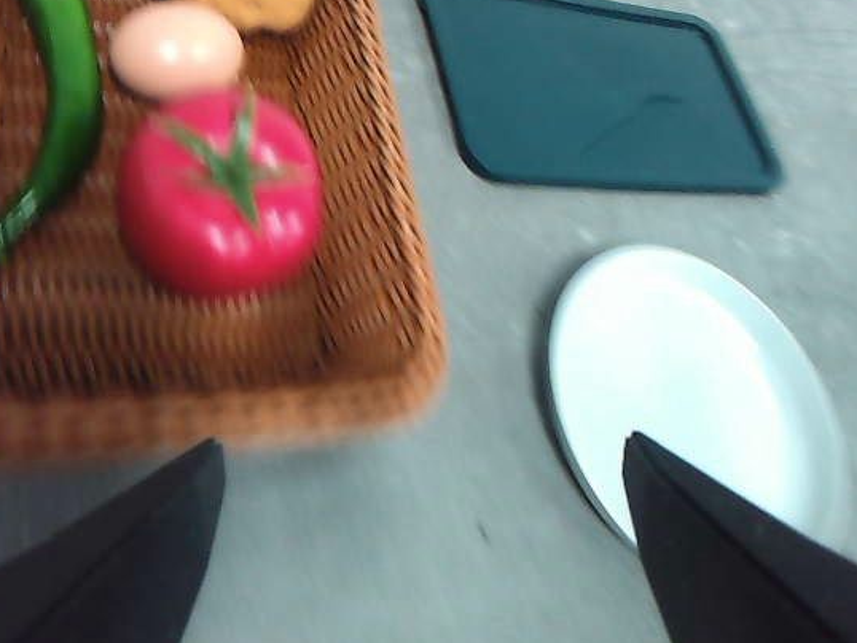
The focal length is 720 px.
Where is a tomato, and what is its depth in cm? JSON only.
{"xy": [220, 218], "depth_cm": 26.7}
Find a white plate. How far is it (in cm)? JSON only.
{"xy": [666, 352], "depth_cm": 41.7}
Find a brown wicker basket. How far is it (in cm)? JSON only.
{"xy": [51, 357], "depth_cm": 28.3}
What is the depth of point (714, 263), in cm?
47.4
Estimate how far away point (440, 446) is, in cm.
33.9
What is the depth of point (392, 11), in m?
0.46
